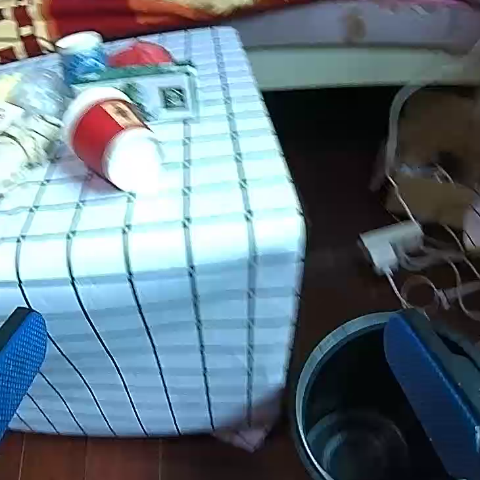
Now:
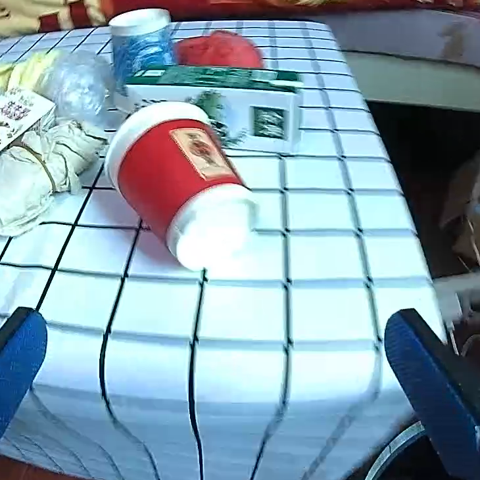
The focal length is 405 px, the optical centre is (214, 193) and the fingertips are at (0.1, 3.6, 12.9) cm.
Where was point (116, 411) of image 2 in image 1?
[81, 293]
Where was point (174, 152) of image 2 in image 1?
[104, 116]
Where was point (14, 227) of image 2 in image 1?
[2, 187]
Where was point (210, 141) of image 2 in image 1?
[127, 108]
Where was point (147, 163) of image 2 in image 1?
[88, 128]
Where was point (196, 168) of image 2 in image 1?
[117, 121]
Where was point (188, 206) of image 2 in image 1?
[112, 142]
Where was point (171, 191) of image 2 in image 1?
[102, 139]
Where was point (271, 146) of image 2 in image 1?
[177, 115]
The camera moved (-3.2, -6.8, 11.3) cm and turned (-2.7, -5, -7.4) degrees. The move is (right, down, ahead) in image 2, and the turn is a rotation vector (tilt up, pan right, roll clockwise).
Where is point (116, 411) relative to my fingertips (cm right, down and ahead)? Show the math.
Same point in image 1: (81, 293)
Lens distortion: too large to triangulate
Estimated depth ≈ 19.1 cm
Right of the camera ≈ -5.3 cm
Down from the camera ≈ 11.8 cm
Offset = (right, down, depth) − fingertips = (-5.3, 11.8, 19.1) − (0.1, 3.6, 12.9) = (-5.4, 8.2, 6.2) cm
Between the fingers? no
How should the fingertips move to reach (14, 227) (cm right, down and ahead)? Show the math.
Same point in image 1: (2, 187)
Lens distortion: too large to triangulate
Estimated depth ≈ 24.8 cm
Right of the camera ≈ -13.5 cm
Down from the camera ≈ 2.3 cm
Offset = (right, down, depth) − fingertips = (-13.5, 2.3, 24.8) − (0.1, 3.6, 12.9) = (-13.6, -1.3, 11.9) cm
Between the fingers? no
